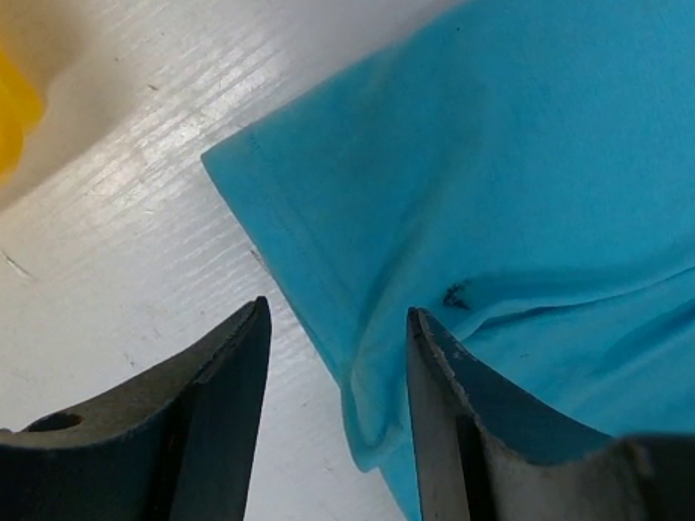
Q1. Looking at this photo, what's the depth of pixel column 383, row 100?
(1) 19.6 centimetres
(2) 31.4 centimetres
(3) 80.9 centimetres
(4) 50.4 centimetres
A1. (1) 19.6 centimetres

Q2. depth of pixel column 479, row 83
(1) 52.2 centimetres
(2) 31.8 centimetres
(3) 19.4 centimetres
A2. (3) 19.4 centimetres

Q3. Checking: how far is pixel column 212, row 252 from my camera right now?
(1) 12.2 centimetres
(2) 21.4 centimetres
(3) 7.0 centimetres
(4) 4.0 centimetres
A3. (2) 21.4 centimetres

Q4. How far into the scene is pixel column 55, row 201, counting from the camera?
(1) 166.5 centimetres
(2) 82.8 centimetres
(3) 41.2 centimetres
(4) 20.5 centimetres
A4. (4) 20.5 centimetres

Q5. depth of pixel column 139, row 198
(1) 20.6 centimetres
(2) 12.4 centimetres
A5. (1) 20.6 centimetres

